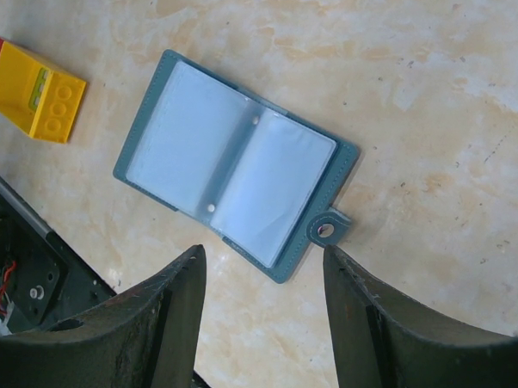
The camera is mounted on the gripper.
The card holder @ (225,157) sits on which side of the fingers, left or right?
Left.

please estimate depth for the card holder
264 millimeters.

